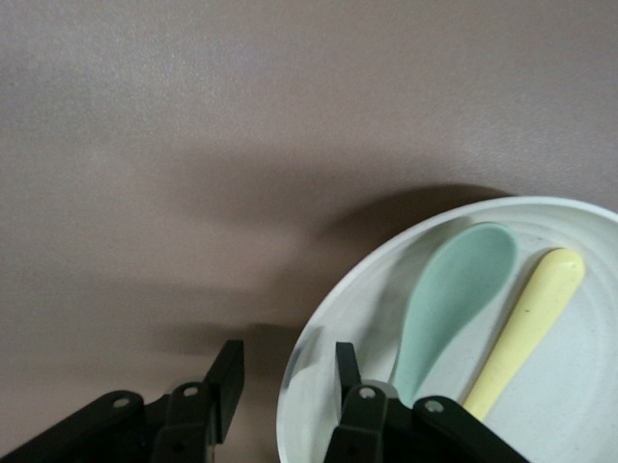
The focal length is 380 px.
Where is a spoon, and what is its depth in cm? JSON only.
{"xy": [453, 289], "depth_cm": 16.6}
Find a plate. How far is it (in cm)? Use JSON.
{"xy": [560, 405], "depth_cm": 20.3}
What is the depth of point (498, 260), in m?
0.165
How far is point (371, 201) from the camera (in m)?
0.166
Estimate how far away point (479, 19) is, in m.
0.151
